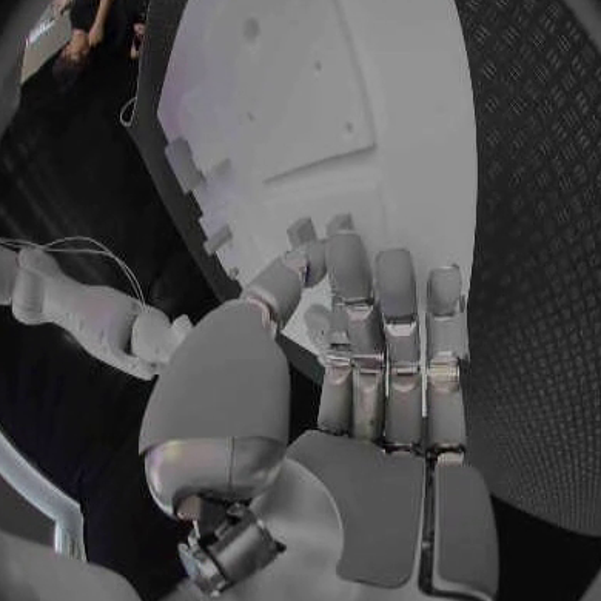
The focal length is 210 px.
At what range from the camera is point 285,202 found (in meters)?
0.166

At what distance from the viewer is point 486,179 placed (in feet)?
0.221

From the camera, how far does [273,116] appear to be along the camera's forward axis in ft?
0.391

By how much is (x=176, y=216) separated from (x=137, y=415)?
1.097m

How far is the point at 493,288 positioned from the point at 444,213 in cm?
4.8

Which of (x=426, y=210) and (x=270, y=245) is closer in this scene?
(x=426, y=210)

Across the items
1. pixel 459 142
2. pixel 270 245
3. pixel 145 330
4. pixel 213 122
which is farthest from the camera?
pixel 145 330

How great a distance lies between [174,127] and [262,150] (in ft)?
0.664

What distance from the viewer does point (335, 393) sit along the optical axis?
0.108 meters

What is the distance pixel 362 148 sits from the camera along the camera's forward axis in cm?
10.1

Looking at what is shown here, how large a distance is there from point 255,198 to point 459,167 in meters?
0.173

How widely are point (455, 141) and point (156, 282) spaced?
1.063 m

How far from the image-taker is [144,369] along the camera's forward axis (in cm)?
31.0

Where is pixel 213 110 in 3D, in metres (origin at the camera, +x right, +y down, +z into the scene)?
(-0.080, -0.138, 0.154)

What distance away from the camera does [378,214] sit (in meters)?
0.112

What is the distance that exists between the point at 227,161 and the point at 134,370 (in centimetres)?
33.0

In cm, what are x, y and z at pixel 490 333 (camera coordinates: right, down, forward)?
(12.4, 1.6, 10.2)

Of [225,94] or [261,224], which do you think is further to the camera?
[261,224]

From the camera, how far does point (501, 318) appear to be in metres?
0.091

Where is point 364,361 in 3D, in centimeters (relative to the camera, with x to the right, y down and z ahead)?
(3.3, 2.5, 10.3)

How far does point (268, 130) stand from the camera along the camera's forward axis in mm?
129

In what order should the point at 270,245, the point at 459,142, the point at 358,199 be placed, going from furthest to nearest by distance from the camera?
the point at 270,245 > the point at 358,199 > the point at 459,142

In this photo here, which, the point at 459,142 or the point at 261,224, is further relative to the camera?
the point at 261,224
